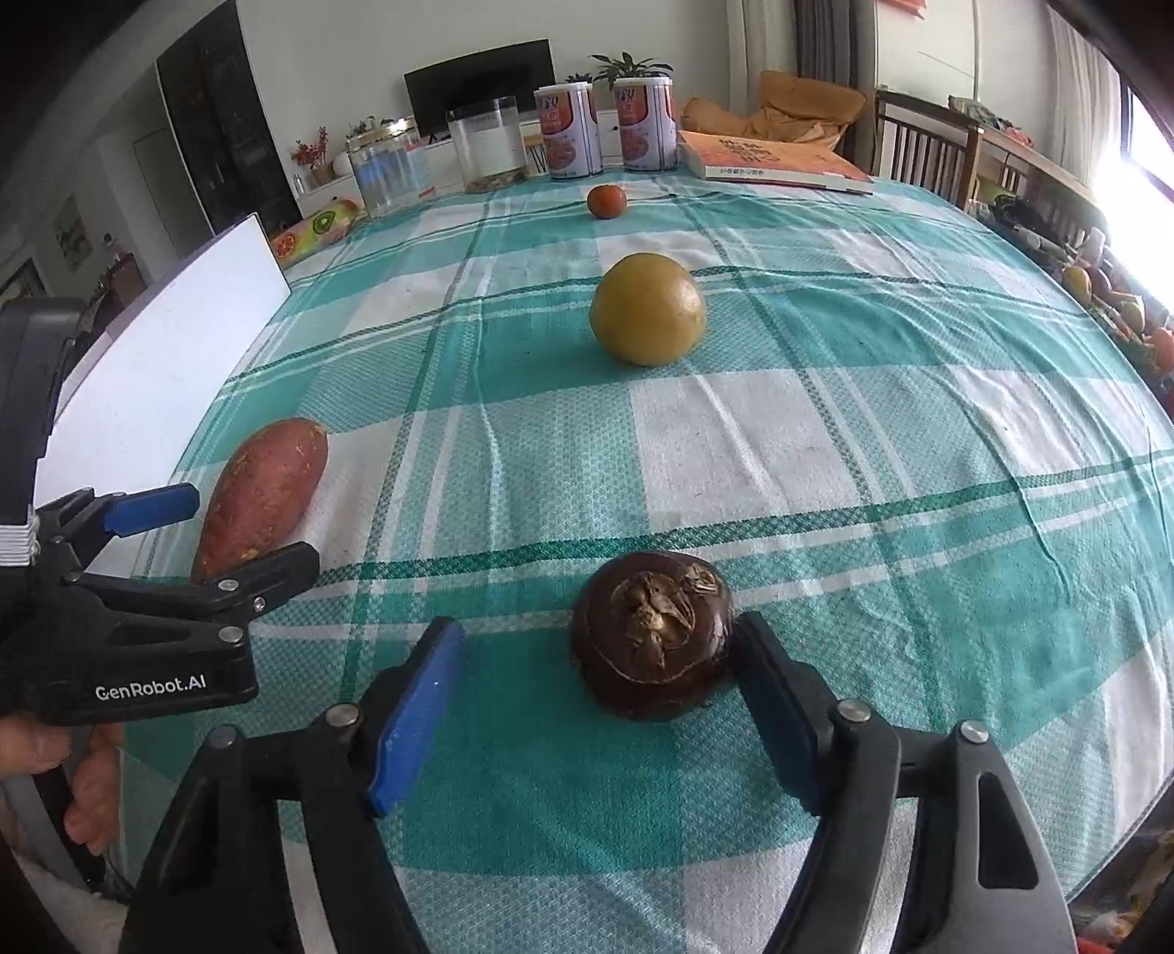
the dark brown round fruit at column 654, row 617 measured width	3.6 cm
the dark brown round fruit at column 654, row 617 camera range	9.6 cm
